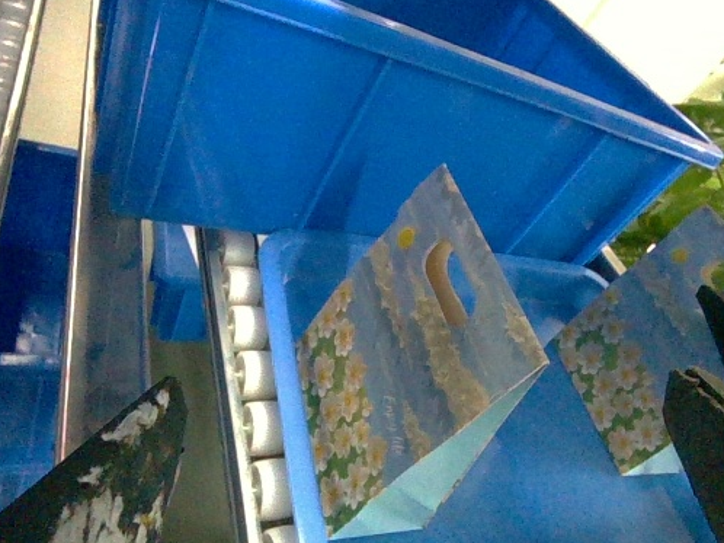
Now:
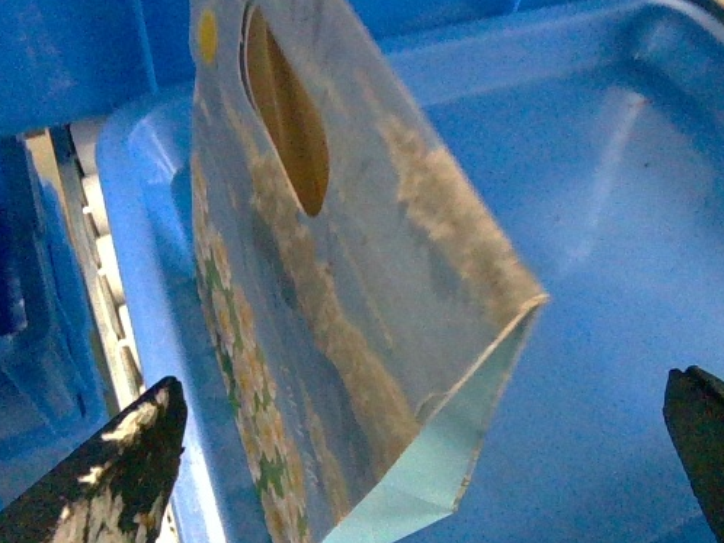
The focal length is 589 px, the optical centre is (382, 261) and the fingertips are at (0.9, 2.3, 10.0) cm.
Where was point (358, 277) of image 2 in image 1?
[476, 351]
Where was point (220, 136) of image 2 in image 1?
[397, 281]
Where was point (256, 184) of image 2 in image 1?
[418, 307]
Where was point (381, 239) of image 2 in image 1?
[493, 339]
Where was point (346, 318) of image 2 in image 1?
[463, 366]
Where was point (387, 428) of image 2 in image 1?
[470, 409]
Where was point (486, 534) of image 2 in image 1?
out of view
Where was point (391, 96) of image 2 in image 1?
[509, 295]
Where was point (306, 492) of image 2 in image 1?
[386, 459]
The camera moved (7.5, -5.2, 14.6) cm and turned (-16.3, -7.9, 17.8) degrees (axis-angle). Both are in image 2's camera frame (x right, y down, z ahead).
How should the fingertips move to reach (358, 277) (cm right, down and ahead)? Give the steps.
Match in image 1: (476, 351)
Lens distortion: small
With the camera's turn undone = (476, 351) rotated by (16.3, 7.9, -17.8) degrees = (559, 137)
Disparity in x = 559 − 358 = 201 px
Pixels from centre = 559 − 382 = 177 px
Depth = (focal length × move right − pixels from centre × move ahead) / disparity = (589 × 7.5 − 177 × 14.6) / 201 = (4417.5 − 2584.2) / 201 = 1833.3 / 201 = 9.1 cm
Right of the camera = (x − centre x) × depth / focal length = (358 − 382) × 9.1 / 589 = -0.4 cm
Down from the camera = (y − centre y) × depth / focal length = (277 − 261) × 9.1 / 589 = 0.2 cm
From the fingertips = (right, down, depth) − fingertips = (-0.4, 0.2, 9.1) − (0.9, 2.3, 10.0) = (-1.3, -2.1, -0.9) cm
Between the fingers? no
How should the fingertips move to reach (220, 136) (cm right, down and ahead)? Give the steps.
Match in image 1: (397, 281)
Lens distortion: small
With the camera's turn undone = (397, 281) rotated by (16.3, 7.9, -17.8) degrees = (459, 93)
Disparity in x = 459 − 220 = 239 px
Pixels from centre = 459 − 382 = 77 px
Depth = (focal length × move right − pixels from centre × move ahead) / disparity = (589 × 7.5 − 77 × 14.6) / 239 = (4417.5 − 1124.2) / 239 = 3293.3 / 239 = 13.8 cm
Right of the camera = (x − centre x) × depth / focal length = (220 − 382) × 13.8 / 589 = -3.8 cm
Down from the camera = (y − centre y) × depth / focal length = (136 − 261) × 13.8 / 589 = -2.9 cm
From the fingertips = (right, down, depth) − fingertips = (-3.8, -2.9, 13.8) − (0.9, 2.3, 10.0) = (-4.7, -5.2, 3.8) cm
Between the fingers? no
